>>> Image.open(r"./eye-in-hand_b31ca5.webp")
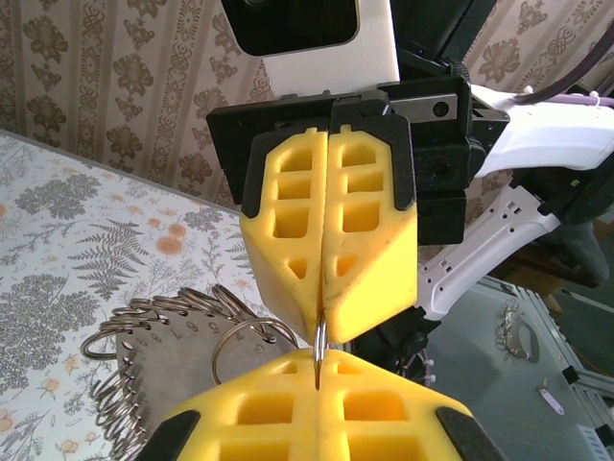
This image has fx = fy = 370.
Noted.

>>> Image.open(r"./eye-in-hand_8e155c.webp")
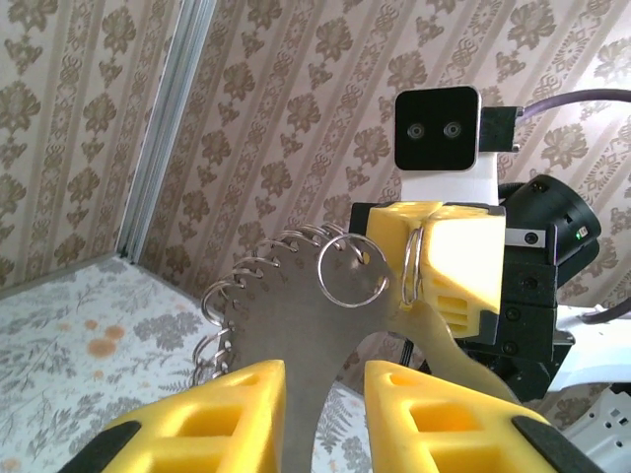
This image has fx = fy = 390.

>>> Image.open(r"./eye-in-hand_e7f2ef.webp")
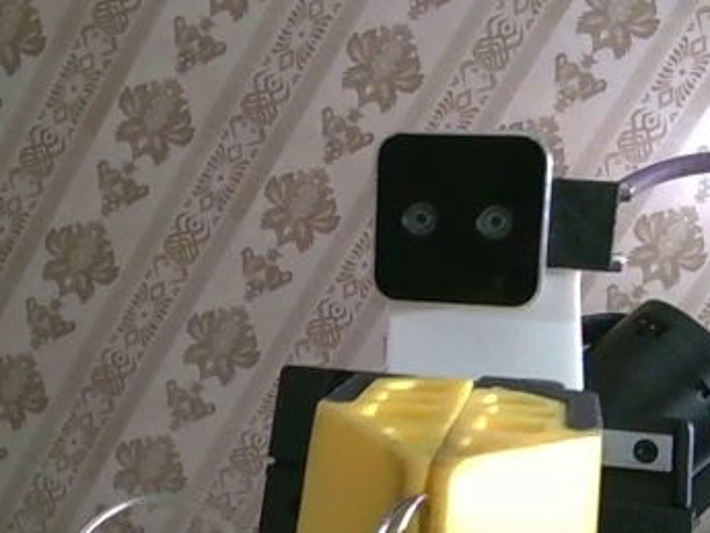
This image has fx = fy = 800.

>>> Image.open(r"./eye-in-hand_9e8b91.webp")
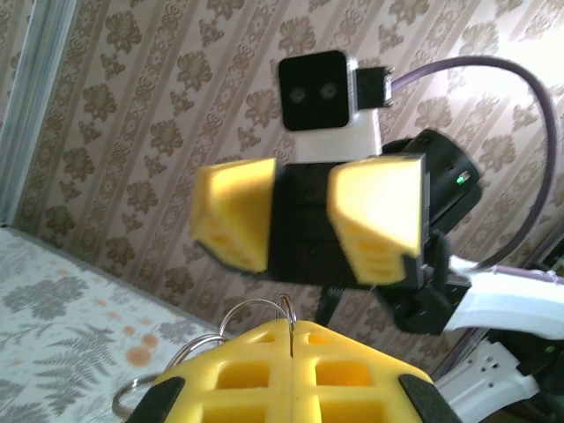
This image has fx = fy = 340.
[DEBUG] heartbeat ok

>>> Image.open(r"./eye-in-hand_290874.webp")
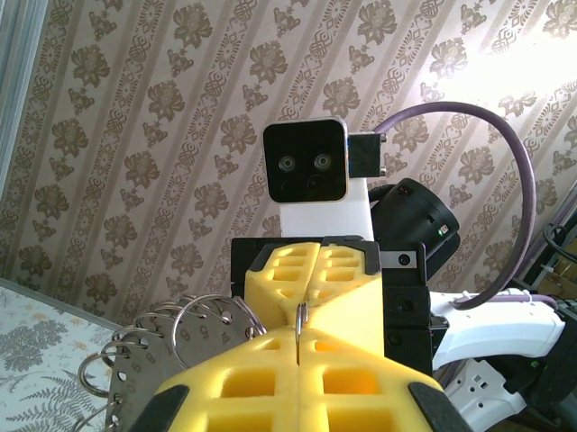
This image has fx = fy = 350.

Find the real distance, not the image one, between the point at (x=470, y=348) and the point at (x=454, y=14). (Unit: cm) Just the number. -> 53.8
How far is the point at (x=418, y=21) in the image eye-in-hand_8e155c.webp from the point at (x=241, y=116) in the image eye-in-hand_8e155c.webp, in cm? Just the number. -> 35.7
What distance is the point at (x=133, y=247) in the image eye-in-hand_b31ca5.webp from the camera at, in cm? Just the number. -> 57.1
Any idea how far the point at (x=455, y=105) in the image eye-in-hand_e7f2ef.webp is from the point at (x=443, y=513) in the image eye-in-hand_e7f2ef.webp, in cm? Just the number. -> 59.7
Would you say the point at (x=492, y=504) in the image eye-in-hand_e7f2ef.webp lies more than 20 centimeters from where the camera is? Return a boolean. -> False
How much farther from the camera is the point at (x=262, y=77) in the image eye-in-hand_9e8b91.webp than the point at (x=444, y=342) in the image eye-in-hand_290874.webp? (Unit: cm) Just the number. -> 30.5
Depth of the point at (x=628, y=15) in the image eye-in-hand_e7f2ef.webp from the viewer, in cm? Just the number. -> 66.4
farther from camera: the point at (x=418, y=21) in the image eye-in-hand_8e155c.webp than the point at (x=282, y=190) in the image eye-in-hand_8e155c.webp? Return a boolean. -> False
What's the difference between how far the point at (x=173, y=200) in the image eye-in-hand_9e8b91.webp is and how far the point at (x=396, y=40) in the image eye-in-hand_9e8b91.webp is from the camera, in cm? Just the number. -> 10.6
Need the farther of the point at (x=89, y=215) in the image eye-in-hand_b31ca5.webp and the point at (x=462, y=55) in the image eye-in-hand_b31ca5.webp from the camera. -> point at (x=89, y=215) in the image eye-in-hand_b31ca5.webp
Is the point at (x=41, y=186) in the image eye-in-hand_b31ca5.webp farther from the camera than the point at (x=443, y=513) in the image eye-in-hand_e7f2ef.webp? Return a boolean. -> True
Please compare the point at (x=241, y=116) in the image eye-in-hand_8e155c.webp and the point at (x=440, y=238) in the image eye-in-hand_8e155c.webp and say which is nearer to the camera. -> point at (x=440, y=238) in the image eye-in-hand_8e155c.webp
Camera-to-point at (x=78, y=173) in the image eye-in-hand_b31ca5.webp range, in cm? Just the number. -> 64.0
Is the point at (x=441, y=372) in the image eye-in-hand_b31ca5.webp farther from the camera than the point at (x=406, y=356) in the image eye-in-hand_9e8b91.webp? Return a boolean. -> False
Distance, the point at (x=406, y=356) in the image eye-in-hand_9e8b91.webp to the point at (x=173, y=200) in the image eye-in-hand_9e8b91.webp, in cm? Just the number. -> 61.5
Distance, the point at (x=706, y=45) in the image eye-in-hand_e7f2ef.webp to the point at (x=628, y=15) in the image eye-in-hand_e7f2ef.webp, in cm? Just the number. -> 6.9
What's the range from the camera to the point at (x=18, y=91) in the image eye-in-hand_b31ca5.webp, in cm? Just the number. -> 66.9
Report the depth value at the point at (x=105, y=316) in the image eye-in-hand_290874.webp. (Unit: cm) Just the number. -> 74.0
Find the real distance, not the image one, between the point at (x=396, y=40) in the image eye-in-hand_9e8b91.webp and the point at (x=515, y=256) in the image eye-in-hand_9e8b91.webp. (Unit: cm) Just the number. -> 48.5
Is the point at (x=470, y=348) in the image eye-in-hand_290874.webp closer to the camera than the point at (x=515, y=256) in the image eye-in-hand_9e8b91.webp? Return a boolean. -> True
